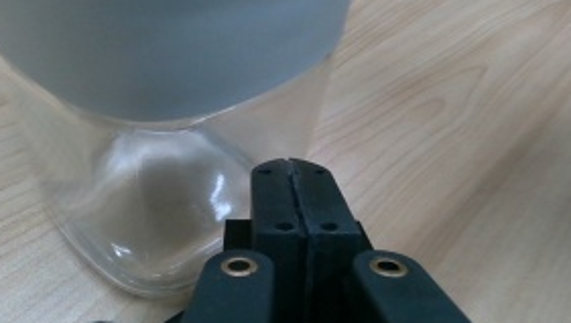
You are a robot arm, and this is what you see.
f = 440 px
Pixel (500, 70) and pixel (31, 183): which one is nearer to the camera?

pixel (31, 183)

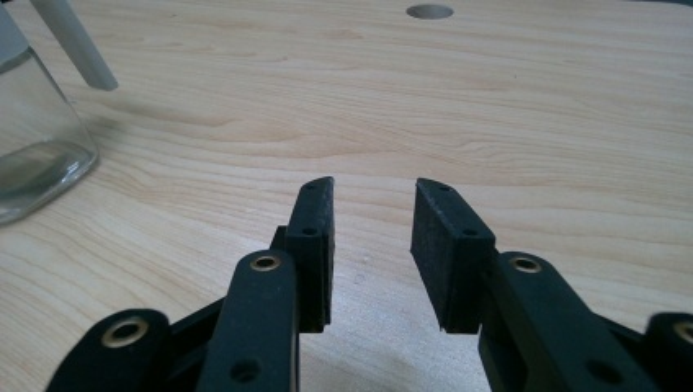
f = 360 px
Pixel (469, 165) and pixel (208, 100): which one is nearer to the camera?

pixel (469, 165)

